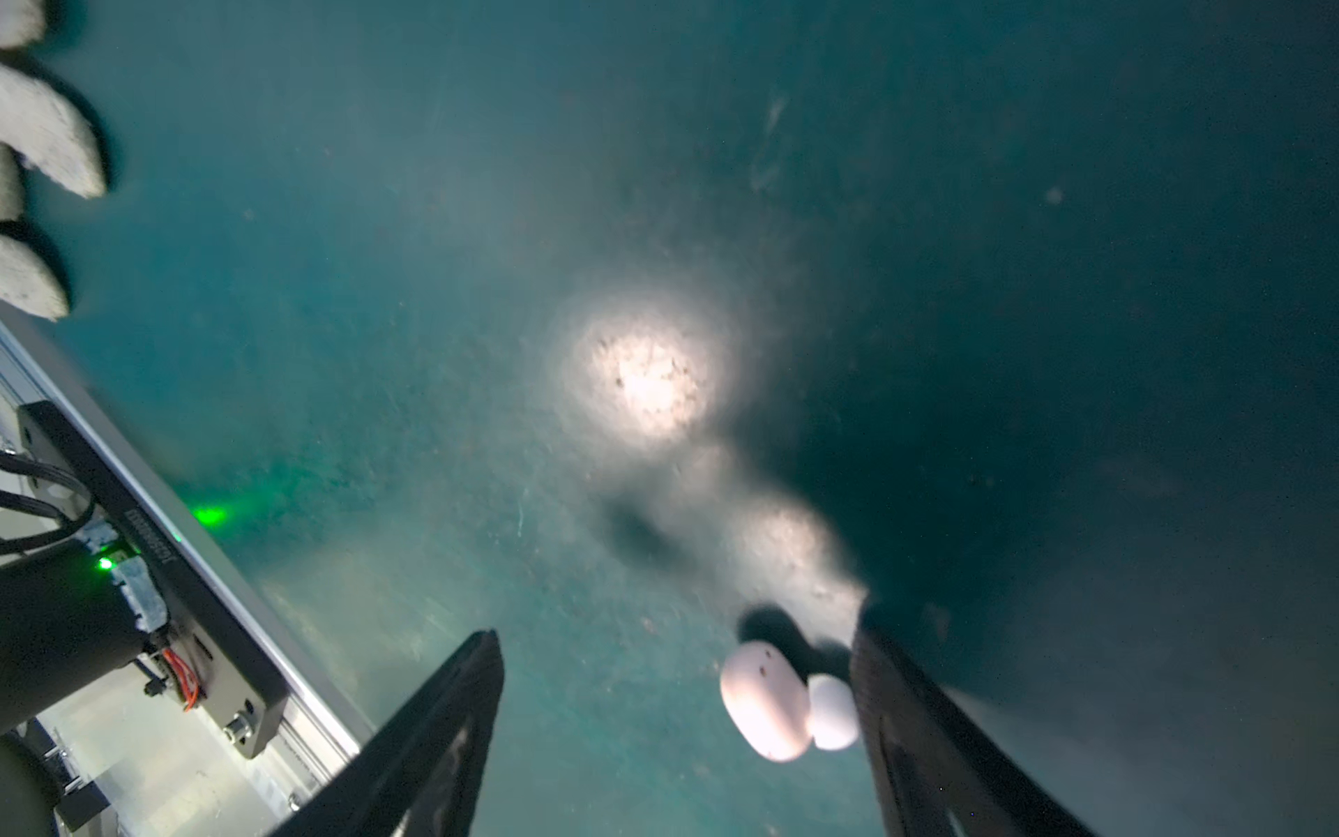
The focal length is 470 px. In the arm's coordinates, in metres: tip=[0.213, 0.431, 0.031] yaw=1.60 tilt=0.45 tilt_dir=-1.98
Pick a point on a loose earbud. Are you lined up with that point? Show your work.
Loose earbud: at (768, 699)
Where the gripper would land: (698, 594)
Gap right in the image ≈ 0.020 m
Gap up in the image ≈ -0.010 m
Image right, in the arm's axes = (cos(yaw), sin(yaw)) = (cos(1.60), sin(1.60)) = (-0.029, 1.000)
Image up, in the arm's axes = (-sin(yaw), cos(yaw)) = (-1.000, -0.029)
Move = gap right × image right + gap up × image up = 0.020 × (-0.029, 1.000) + (-0.010) × (-1.000, -0.029) = (0.009, 0.020) m
Goal = tip + move = (0.213, 0.431) + (0.009, 0.020) = (0.222, 0.451) m
Length of the move = √(0.009² + 0.020²) = 0.022 m
Lined up (within 0.02 m)? 0.022 ≥ 0.02, so no
